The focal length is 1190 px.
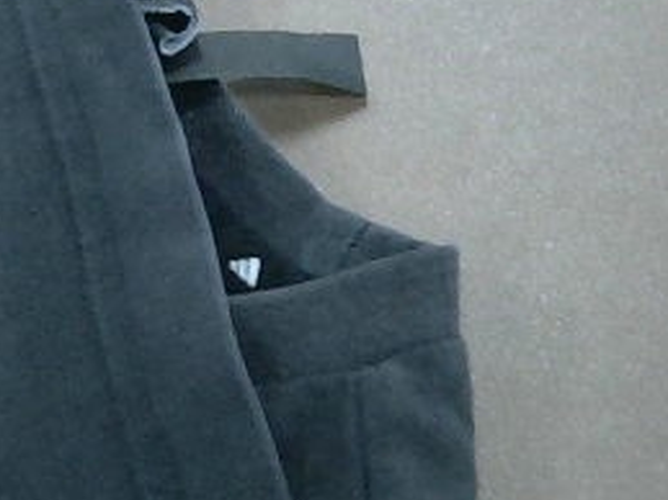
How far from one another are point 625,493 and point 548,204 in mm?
53

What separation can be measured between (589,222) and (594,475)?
0.149 feet

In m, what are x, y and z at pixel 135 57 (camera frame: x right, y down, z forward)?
(-0.036, -0.035, 0.216)

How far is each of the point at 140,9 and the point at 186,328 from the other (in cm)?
6.7

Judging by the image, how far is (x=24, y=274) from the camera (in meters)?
0.200

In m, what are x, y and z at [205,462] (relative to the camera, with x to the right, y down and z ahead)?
(-0.019, 0.032, 0.178)

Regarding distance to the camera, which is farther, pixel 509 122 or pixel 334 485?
pixel 509 122

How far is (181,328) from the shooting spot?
0.619 feet

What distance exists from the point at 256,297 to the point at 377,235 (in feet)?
0.085

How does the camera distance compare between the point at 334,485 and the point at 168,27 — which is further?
the point at 168,27

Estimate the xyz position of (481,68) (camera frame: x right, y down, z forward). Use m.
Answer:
(0.027, -0.034, 0.227)

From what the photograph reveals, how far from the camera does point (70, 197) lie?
0.205 metres

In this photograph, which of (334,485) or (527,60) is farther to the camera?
(527,60)

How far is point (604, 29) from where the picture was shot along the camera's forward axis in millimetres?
229

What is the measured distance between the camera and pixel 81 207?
0.204 meters

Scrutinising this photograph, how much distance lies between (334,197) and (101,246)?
0.044 m

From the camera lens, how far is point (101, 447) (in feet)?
0.600

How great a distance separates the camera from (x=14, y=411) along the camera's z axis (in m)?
0.188

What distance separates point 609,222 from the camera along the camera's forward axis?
208 mm

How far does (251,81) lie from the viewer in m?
0.229

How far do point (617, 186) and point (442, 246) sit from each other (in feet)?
0.124
